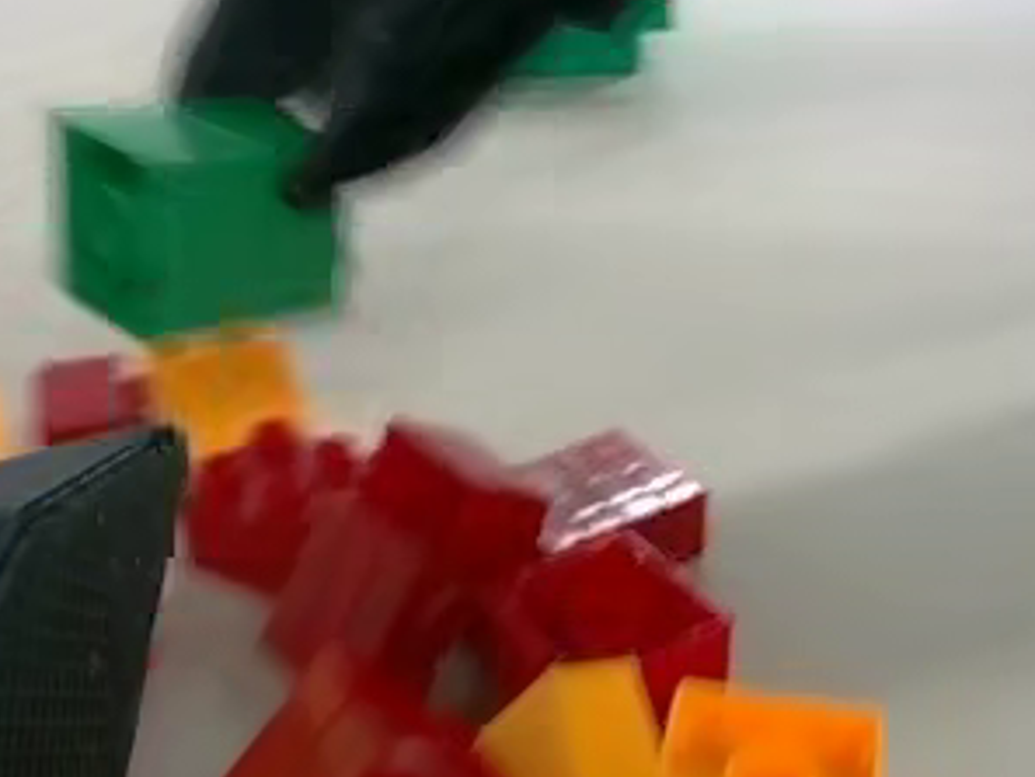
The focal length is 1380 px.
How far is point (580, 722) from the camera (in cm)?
18.8
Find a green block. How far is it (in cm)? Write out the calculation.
Pixel: (179, 231)
Endpoints: (58, 227), (333, 212)
Span in pixels = √((333 − 58)² + (227 − 212)²) = 275 px
True span ≈ 5.2 cm
Depth = focal length × true span / span in pixels = 1380 × 5.2 / 275 = 26.1 cm
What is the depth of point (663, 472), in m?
0.274
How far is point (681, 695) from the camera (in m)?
0.205
